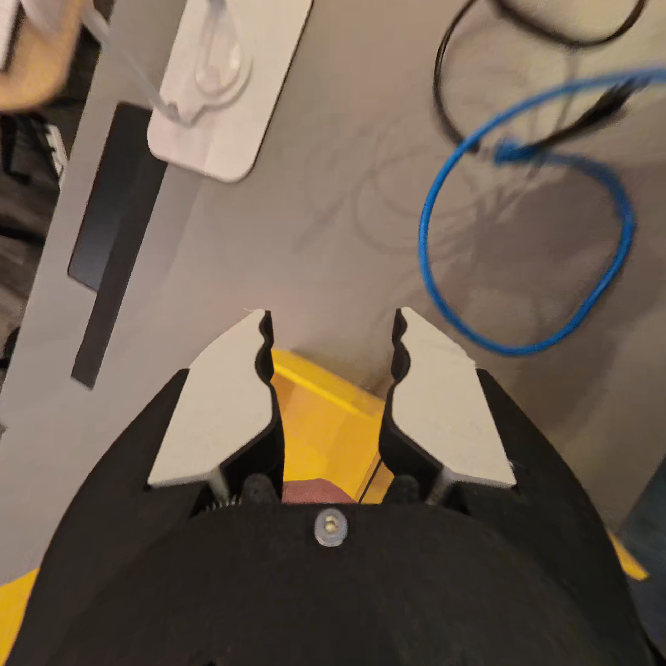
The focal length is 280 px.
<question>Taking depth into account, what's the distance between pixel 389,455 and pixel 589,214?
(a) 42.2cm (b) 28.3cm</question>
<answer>(b)</answer>
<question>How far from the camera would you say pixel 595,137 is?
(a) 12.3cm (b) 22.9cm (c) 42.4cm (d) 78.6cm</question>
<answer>(b)</answer>
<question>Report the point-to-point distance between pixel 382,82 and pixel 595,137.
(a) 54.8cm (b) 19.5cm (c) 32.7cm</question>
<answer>(b)</answer>
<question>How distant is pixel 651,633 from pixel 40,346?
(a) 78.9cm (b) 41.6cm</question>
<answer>(a)</answer>
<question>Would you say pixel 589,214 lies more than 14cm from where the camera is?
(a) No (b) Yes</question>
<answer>(b)</answer>
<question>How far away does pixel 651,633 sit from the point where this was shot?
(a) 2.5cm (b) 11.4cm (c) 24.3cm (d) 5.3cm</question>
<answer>(c)</answer>
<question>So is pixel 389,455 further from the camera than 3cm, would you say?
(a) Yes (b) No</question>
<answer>(a)</answer>
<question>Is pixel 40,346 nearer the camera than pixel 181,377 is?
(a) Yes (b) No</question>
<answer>(b)</answer>
